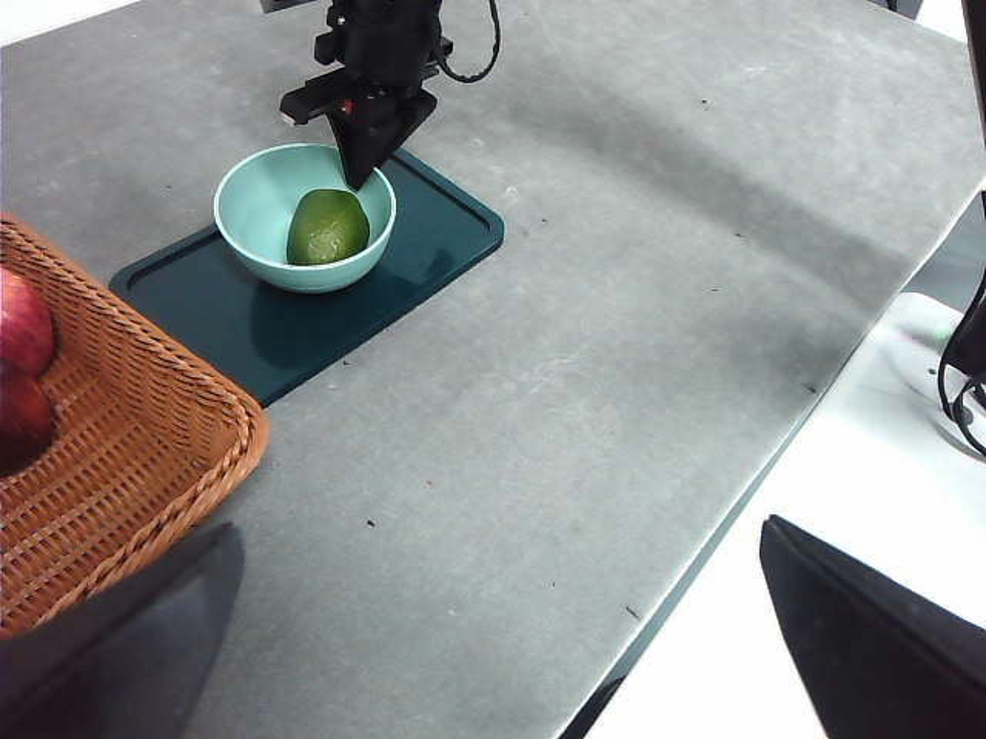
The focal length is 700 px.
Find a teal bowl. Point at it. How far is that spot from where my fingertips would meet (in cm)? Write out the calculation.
Where the fingertips would meet: pixel (510, 538), depth ≈ 12.3 cm
Teal bowl: pixel (258, 193), depth ≈ 50.9 cm
Ahead = object depth − fingertip depth = 50.9 − 12.3 = 38.6 cm
Right of the fingertips ≈ -18.0 cm
Down from the fingertips ≈ -15.8 cm
Distance = √(ahead² + right² + down²) = √(38.6² + (-18.0)² + (-15.8)²) = 45.4 cm
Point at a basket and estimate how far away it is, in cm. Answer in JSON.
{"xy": [159, 434], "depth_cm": 42.7}
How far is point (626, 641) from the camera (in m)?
0.385
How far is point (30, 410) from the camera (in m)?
0.388
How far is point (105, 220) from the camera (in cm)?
54.9
